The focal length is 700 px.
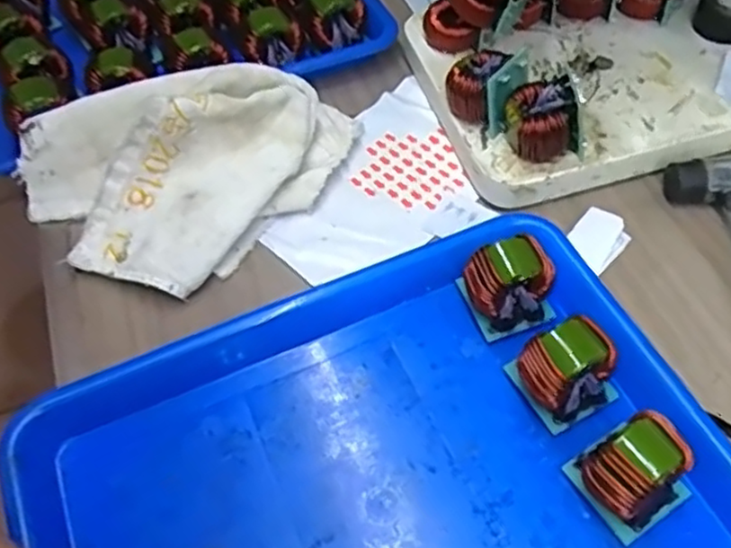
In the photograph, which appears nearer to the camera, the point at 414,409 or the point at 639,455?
the point at 639,455

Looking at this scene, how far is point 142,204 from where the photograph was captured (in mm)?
464

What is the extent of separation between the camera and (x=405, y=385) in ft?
1.286

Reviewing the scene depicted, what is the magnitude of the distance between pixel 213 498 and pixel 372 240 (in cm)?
19.1

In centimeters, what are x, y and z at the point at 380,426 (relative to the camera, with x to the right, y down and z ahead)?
(0.9, 8.4, 38.2)

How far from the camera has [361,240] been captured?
0.464 meters

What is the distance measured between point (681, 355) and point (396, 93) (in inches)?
11.18

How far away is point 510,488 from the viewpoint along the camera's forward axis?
35.5 cm

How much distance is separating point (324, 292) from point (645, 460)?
0.193 metres

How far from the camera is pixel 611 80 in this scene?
0.499 m

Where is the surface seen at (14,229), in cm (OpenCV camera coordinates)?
(-74.5, -9.4, 151.3)

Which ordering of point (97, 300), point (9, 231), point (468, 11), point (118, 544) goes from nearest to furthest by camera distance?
point (118, 544) < point (97, 300) < point (468, 11) < point (9, 231)

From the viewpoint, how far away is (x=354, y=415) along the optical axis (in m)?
0.386

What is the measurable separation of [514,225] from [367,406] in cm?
14.0

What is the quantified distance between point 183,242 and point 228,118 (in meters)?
0.093

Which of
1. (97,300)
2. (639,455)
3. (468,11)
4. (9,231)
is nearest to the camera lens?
(639,455)

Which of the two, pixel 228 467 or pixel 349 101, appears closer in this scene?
pixel 228 467

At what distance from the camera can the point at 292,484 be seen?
36.7 centimetres

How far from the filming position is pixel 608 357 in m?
0.349

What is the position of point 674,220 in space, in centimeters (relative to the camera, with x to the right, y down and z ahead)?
(20.6, -3.5, 45.5)

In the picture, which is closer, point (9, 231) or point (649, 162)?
point (649, 162)

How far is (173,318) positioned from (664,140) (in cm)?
34.3

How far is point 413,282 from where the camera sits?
423mm
